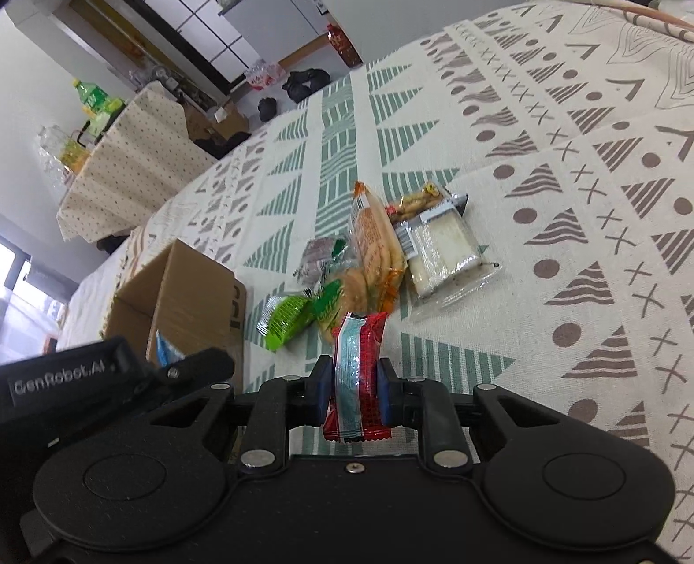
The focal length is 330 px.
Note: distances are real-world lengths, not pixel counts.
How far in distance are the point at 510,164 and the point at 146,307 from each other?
40.1 cm

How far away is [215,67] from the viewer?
2.484 meters

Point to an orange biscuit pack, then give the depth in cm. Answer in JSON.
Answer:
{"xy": [375, 245], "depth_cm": 21.6}

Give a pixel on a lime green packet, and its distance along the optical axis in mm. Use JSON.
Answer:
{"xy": [287, 323], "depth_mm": 241}

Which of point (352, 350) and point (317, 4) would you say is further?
point (317, 4)

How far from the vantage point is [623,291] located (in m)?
0.139

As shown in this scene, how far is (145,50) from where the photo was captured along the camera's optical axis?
2.045 meters

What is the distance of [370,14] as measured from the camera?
1.032 metres

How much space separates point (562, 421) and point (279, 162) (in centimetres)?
45.7

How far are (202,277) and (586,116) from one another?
360 millimetres

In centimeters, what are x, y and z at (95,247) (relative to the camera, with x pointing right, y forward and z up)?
(-133.5, 136.2, 18.3)

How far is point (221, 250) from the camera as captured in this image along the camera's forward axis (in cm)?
41.1

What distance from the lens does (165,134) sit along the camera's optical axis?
77.6cm

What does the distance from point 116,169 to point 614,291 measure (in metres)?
1.017

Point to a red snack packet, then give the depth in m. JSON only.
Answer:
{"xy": [357, 373], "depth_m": 0.123}

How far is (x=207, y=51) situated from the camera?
2314mm

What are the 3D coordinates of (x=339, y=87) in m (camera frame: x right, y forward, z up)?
(-0.013, 0.447, 0.302)

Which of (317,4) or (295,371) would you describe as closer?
(295,371)

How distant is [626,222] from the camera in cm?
15.1

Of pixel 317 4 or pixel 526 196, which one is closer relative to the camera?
pixel 526 196

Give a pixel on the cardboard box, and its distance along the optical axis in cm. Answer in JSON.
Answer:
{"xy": [191, 298], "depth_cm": 25.2}
